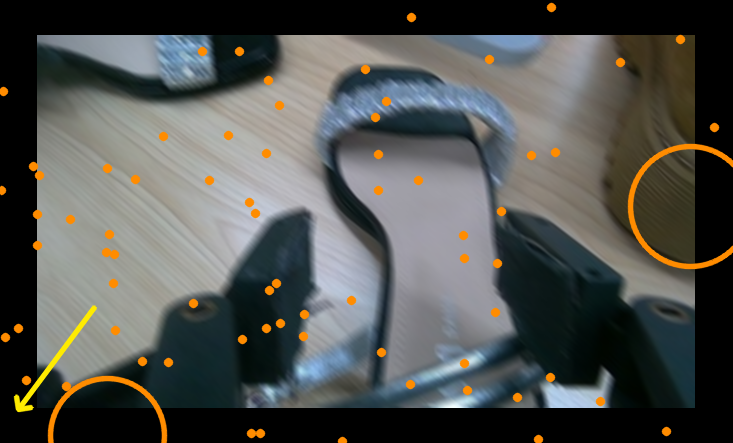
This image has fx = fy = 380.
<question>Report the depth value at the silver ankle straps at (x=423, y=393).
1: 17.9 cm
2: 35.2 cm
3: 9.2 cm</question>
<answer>3</answer>
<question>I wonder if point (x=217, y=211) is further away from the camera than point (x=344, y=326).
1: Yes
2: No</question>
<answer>1</answer>
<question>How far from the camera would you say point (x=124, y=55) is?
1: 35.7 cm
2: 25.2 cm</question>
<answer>2</answer>
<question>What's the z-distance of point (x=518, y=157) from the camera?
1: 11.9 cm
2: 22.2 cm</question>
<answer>2</answer>
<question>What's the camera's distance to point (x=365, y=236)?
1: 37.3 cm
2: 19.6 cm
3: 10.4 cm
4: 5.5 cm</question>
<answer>2</answer>
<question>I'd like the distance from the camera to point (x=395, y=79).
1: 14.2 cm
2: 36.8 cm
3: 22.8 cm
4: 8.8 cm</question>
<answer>3</answer>
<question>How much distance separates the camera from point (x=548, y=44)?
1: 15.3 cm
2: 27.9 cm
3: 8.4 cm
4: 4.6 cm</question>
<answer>2</answer>
